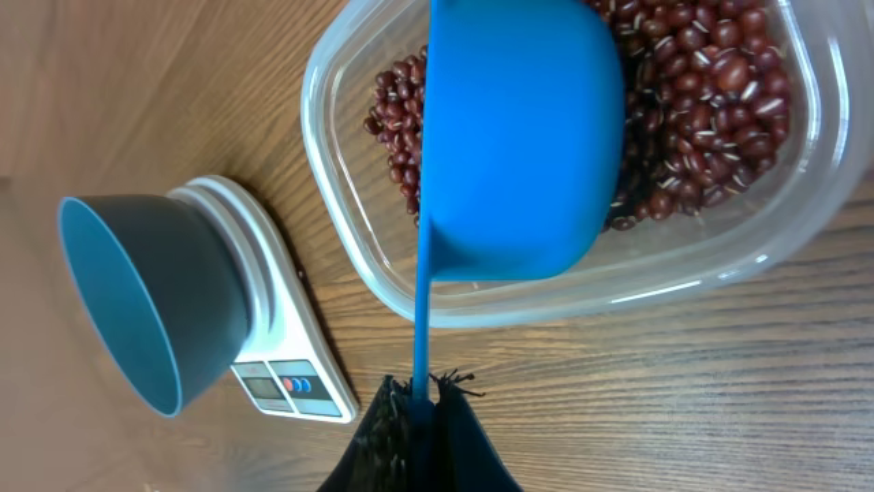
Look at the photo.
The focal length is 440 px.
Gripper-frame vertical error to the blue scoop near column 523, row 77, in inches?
up: 2.5 inches
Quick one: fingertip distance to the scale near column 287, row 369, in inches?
11.9 inches
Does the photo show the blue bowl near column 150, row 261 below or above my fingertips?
above
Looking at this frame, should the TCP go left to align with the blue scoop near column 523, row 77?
no
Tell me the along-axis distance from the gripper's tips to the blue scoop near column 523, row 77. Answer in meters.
0.035 meters
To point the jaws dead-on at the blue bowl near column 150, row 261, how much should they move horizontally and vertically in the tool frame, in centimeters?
left: 16.8 centimeters, down: 4.7 centimeters
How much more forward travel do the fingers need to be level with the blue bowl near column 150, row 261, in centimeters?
16.0 centimeters
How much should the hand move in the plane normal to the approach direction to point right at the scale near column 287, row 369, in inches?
left: 4.8 inches, down: 6.9 inches
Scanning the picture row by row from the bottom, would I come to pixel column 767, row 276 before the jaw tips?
no
